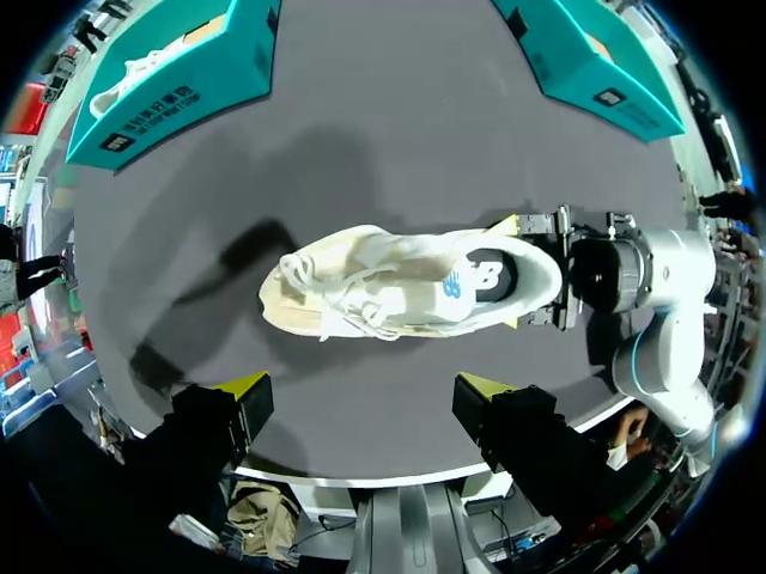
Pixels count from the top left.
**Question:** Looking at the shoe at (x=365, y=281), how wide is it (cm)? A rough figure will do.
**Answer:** 8

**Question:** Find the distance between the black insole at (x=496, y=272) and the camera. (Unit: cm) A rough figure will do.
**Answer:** 24

